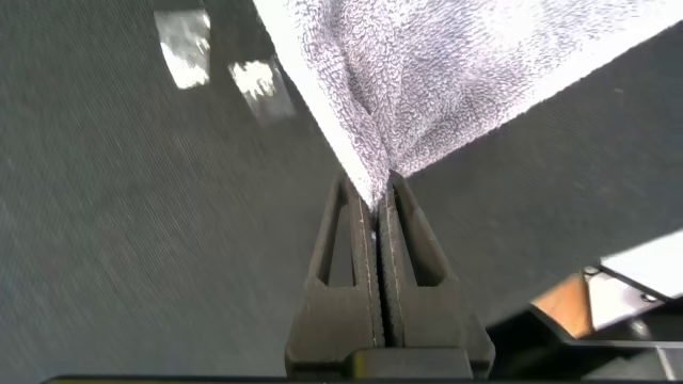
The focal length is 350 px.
the point at 615,96 distance from lens = 19.0cm
distant one of the point at 43,98, the point at 82,358 = the point at 82,358
the point at 43,98 → the point at 615,96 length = 28.2cm
estimated depth of the point at 526,367 = 28.2cm
viewer distance to the point at 226,83 = 15.4cm
